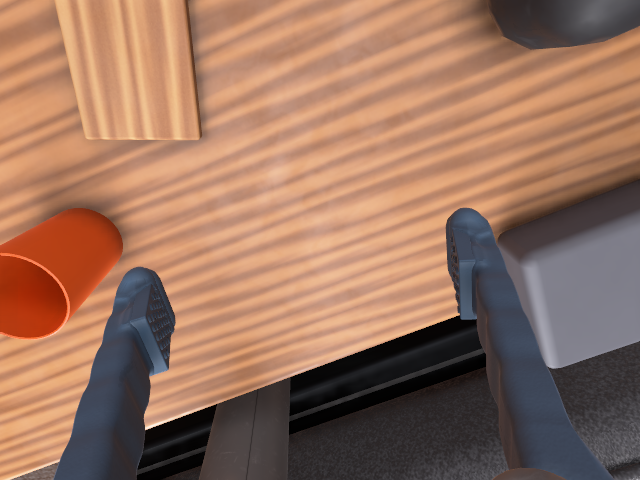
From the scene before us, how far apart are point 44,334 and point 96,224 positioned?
0.126 meters

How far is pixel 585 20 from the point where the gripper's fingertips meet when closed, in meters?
0.273

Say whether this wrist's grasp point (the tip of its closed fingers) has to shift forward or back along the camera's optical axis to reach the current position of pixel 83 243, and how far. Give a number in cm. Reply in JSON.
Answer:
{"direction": "forward", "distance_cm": 22.3}

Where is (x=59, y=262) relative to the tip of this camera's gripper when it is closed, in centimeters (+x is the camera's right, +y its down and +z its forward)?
(-23.3, 0.8, 18.2)

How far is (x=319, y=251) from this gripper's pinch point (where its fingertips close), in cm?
31.6

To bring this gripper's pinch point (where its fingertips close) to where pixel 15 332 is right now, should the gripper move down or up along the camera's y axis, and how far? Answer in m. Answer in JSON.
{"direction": "down", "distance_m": 0.076}

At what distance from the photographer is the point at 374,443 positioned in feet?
3.534

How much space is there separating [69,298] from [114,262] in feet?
0.345

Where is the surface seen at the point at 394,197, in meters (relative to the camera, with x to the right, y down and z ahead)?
(0.089, -0.051, 0.468)

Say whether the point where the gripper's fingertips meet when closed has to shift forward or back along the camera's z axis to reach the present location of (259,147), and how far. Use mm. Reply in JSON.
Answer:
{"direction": "forward", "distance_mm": 260}

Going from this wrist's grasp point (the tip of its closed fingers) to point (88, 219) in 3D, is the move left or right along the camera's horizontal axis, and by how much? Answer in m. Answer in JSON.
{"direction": "left", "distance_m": 0.251}

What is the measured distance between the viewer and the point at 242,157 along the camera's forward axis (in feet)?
1.443

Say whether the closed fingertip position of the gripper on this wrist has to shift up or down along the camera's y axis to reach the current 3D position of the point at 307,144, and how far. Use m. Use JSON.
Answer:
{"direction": "up", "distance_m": 0.120}

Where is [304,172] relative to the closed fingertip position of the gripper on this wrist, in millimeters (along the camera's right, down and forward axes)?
(-11, -91, 274)

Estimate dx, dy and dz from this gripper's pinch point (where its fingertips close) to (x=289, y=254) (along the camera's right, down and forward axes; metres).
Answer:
(-0.032, 0.006, 0.316)

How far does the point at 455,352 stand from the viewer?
1.210 metres

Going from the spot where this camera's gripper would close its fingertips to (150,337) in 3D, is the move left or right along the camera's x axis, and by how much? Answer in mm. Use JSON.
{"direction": "left", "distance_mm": 55}

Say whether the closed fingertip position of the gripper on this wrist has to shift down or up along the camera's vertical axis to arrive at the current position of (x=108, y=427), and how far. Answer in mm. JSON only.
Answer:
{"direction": "down", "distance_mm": 34}

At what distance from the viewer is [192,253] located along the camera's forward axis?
0.485m

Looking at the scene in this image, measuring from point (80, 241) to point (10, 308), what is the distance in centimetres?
9.3
